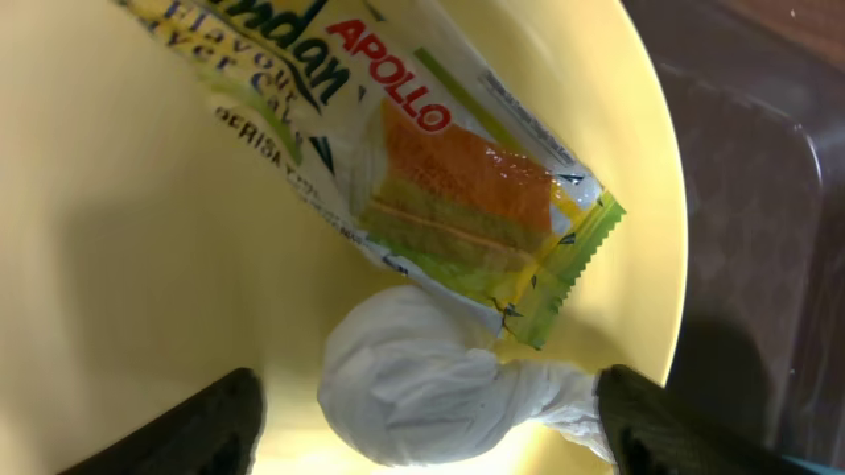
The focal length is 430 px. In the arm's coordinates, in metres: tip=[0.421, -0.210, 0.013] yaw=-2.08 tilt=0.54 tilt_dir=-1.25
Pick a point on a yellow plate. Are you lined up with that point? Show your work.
Yellow plate: pixel (180, 277)
Spot straight below the gripper: (421, 389)
Offset right in the picture ≈ -0.049 m
Offset up in the picture ≈ 0.025 m
Picture right, in the arm's axes = (cos(yaw), sin(yaw)) = (cos(-2.08), sin(-2.08)) = (-0.487, -0.873)
Picture up, in the arm's axes = (-sin(yaw), cos(yaw)) = (0.873, -0.487)
Move = offset right × picture right + offset up × picture up = -0.049 × (-0.487, -0.873) + 0.025 × (0.873, -0.487) = (0.046, 0.031) m
Goal = tip + move = (0.421, -0.210) + (0.046, 0.031) = (0.467, -0.179) m
Length of the move = √(0.046² + 0.031²) = 0.055 m
Lined up (within 0.02 m)? 0.055 ≥ 0.02, so no
